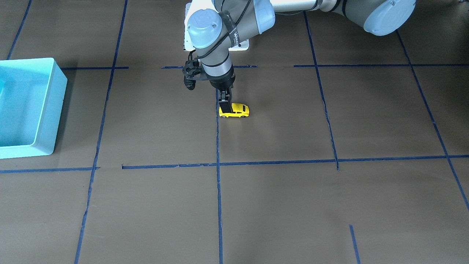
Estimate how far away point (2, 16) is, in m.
1.04
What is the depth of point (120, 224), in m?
0.75
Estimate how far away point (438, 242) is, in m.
0.77
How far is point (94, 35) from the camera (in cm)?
102.7
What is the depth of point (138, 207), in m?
0.77
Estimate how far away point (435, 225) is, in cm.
78.2
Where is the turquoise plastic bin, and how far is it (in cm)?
(33, 91), 91.1 cm
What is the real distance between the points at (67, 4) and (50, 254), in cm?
99.5
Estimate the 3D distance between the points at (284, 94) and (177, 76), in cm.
41.1
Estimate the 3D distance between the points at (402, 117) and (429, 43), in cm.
43.8
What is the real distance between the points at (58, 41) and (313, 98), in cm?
103.1
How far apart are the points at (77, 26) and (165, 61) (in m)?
0.42
